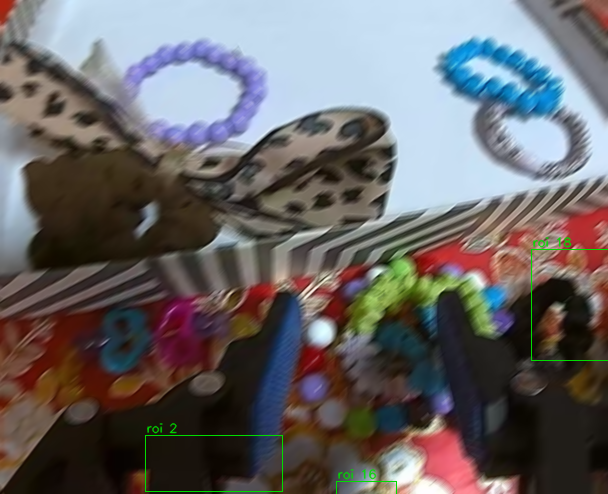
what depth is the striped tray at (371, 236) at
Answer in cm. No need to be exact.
13 centimeters.
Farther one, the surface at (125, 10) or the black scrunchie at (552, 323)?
The surface at (125, 10).
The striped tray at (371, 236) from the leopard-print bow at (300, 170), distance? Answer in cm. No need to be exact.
3 centimeters.
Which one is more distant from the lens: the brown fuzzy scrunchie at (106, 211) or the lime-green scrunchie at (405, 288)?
The lime-green scrunchie.
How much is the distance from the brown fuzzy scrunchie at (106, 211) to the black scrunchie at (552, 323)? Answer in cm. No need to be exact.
16 centimeters.
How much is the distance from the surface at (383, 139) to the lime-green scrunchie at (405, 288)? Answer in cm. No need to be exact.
5 centimeters.
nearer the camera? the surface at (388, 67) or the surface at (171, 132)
The surface at (171, 132).
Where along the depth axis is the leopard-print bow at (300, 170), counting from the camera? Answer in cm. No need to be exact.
13 centimeters.
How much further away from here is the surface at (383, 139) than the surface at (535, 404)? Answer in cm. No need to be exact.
5 centimeters.
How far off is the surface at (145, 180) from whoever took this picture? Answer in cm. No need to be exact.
13 centimeters.
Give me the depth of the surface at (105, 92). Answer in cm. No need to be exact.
13 centimeters.
